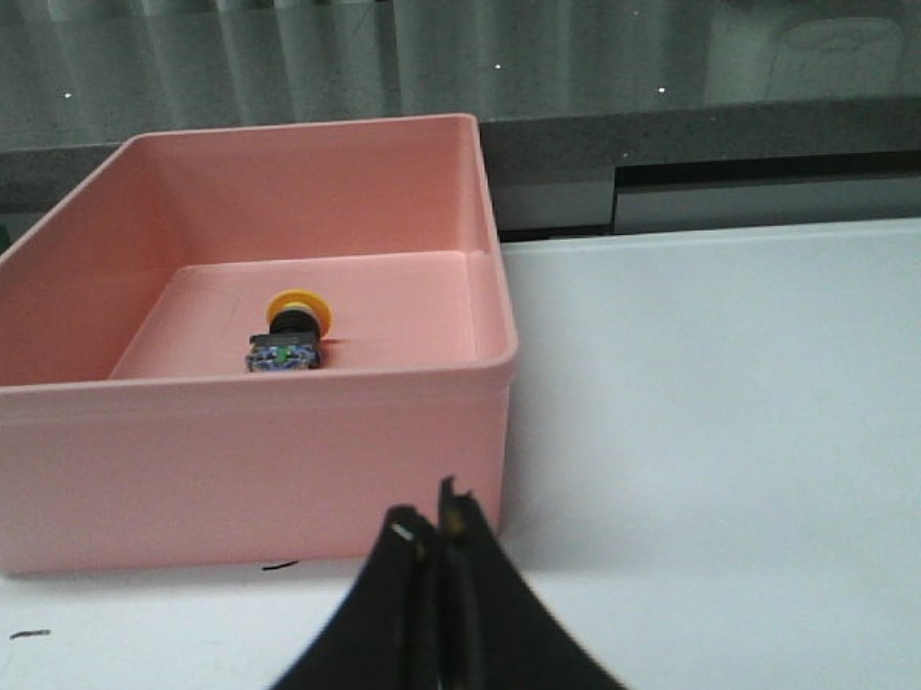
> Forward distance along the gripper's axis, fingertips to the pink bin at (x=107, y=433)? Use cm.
15.4 centimetres more.
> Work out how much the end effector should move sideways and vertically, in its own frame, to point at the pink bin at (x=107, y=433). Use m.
Move 0.119 metres left and 0.055 metres down.
